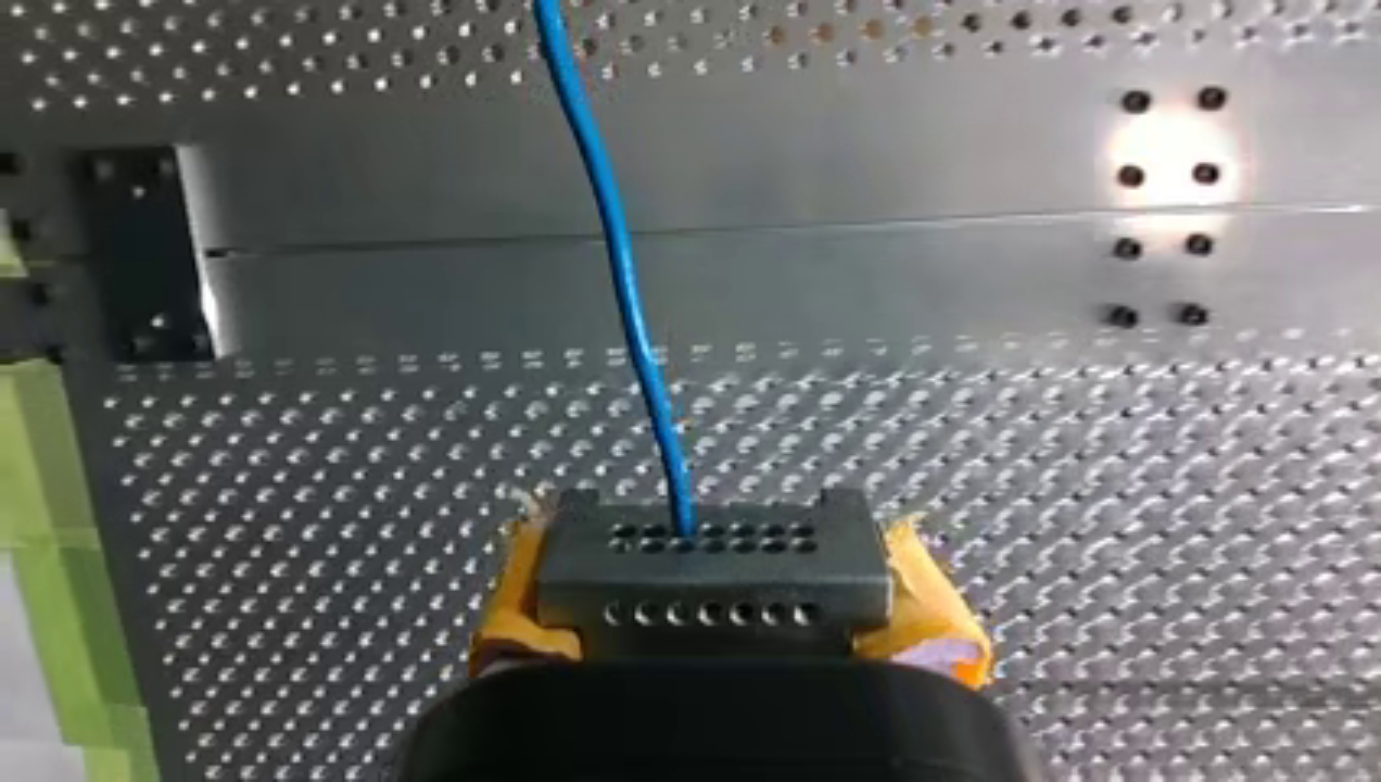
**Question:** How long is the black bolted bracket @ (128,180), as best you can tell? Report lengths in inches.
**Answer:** 3.8 inches.

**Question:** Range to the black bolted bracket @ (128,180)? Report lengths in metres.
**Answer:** 0.446 metres.

